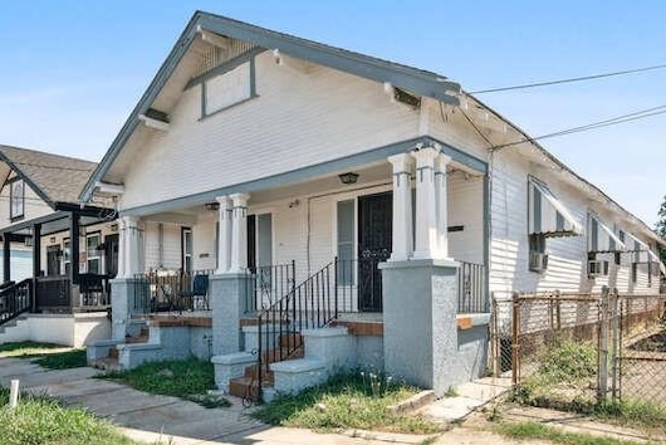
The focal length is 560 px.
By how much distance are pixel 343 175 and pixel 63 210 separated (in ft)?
30.5

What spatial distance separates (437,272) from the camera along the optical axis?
7.22 metres

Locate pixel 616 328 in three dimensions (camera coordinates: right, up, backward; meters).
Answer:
(3.05, -1.14, -5.99)

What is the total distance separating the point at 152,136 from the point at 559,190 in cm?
905

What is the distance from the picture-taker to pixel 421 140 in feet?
24.7

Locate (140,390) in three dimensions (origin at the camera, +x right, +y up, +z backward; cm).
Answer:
(-300, -261, -863)

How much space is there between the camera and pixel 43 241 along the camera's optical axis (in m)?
21.1

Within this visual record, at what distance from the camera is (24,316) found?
1594cm

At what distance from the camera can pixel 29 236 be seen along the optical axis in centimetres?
2061

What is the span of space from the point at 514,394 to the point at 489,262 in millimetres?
2579

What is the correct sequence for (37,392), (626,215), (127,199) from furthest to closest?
(626,215) > (127,199) > (37,392)

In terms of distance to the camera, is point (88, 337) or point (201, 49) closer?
point (201, 49)

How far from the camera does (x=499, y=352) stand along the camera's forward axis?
28.4 feet

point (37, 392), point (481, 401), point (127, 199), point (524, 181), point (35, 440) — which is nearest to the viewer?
point (35, 440)

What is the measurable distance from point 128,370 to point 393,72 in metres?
7.04

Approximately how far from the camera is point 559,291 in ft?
39.5

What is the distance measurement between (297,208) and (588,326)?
23.2ft

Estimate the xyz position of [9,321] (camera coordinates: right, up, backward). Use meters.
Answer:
(-9.38, -2.86, -16.17)

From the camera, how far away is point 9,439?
531 cm

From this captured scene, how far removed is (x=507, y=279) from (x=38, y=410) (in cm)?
710

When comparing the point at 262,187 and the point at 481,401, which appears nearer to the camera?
the point at 481,401

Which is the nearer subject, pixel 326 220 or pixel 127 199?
pixel 326 220

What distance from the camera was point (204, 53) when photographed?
1095 cm
